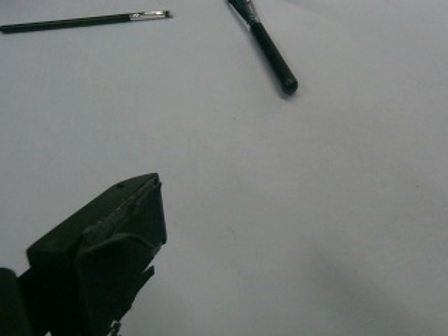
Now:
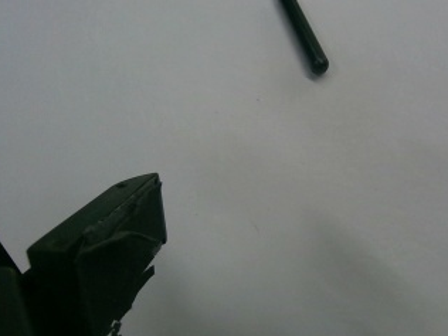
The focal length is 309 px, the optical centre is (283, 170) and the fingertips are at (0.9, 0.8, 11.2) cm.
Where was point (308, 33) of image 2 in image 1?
[278, 58]
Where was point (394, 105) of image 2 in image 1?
[361, 117]
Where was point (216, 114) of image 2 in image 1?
[195, 132]
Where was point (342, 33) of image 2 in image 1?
[310, 59]
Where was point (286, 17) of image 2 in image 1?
[258, 48]
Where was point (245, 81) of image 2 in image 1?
[223, 103]
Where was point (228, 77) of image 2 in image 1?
[207, 100]
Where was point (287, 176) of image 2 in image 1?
[263, 184]
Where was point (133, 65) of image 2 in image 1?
[119, 94]
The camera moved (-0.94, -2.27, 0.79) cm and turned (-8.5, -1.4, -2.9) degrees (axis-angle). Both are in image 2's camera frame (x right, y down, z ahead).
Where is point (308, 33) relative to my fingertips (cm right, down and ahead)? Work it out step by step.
Match in image 1: (278, 58)
Lens distortion: small
Corrected for the turn = (278, 58) rotated by (8.5, 1.4, 2.9) degrees = (293, 3)
Disparity in y = 3 − 33 = -30 px
Pixels from centre = 3 − 170 = -167 px
Depth = (focal length × move down − pixels from centre × move ahead) ÷ disparity = (309 × (-2.27) − (-167) × 0.79) ÷ (-30) = (-701.43 − (-131.93)) ÷ (-30) = -569.5 ÷ (-30) = 19.0 cm
Right of the camera = (x − centre x) × depth ÷ focal length = (308 − 283) × 19.0 ÷ 309 = 1.5 cm
Down from the camera = (y − centre y) × depth ÷ focal length = (33 − 170) × 19.0 ÷ 309 = -8.4 cm
From the fingertips = (right, down, depth) − fingertips = (1.5, -8.4, 19.0) − (0.9, 0.8, 11.2) = (0.6, -9.2, 7.8) cm
Is that point where the fingertips would close? no
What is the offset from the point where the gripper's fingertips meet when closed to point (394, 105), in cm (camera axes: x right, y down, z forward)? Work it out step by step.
Match in image 1: (361, 117)
Lens distortion: small
Corrected for the turn = (361, 117) rotated by (8.5, 1.4, 2.9) degrees = (376, 72)
Disparity in y = 72 − 105 = -33 px
Pixels from centre = 72 − 170 = -98 px
Depth = (focal length × move down − pixels from centre × move ahead) ÷ disparity = (309 × (-2.27) − (-98) × 0.79) ÷ (-33) = (-701.43 − (-77.42)) ÷ (-33) = -624.01 ÷ (-33) = 18.9 cm
Right of the camera = (x − centre x) × depth ÷ focal length = (394 − 283) × 18.9 ÷ 309 = 6.8 cm
Down from the camera = (y − centre y) × depth ÷ focal length = (105 − 170) × 18.9 ÷ 309 = -4.0 cm
From the fingertips = (right, down, depth) − fingertips = (6.8, -4.0, 18.9) − (0.9, 0.8, 11.2) = (5.9, -4.8, 7.7) cm
Is that point where the fingertips would close? no
